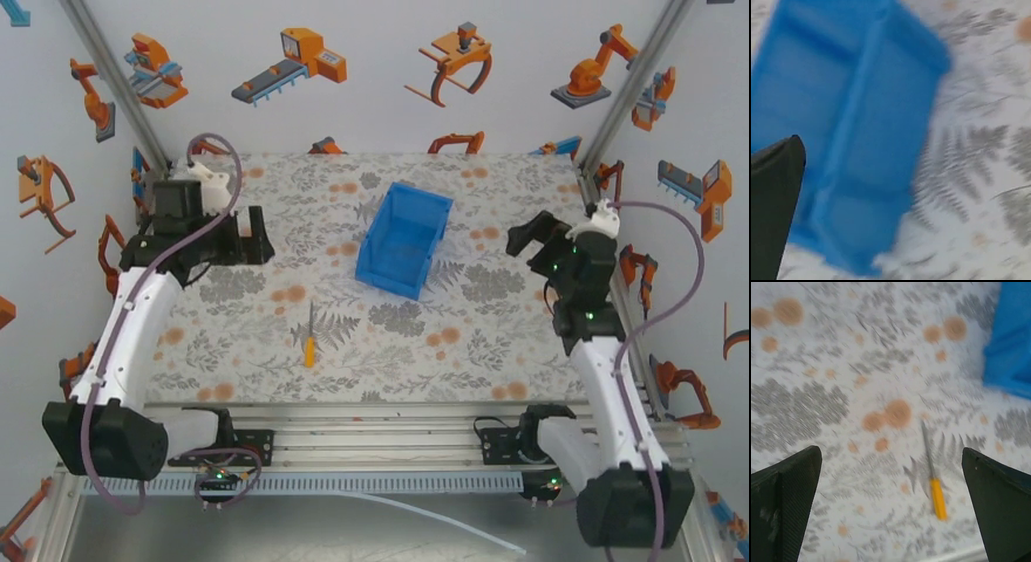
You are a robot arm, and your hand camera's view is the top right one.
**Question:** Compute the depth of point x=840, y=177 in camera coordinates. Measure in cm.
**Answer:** 35.1 cm

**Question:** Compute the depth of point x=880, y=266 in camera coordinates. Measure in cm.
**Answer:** 43.5 cm

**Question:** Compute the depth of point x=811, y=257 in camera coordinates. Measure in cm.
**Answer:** 49.0 cm

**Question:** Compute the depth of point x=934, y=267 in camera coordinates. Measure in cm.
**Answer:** 40.2 cm

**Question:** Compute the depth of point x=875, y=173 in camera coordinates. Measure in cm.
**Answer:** 38.6 cm

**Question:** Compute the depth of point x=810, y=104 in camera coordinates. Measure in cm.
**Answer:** 49.9 cm

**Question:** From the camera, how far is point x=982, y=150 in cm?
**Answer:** 40.3 cm

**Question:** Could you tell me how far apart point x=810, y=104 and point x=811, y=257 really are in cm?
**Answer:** 15.4 cm

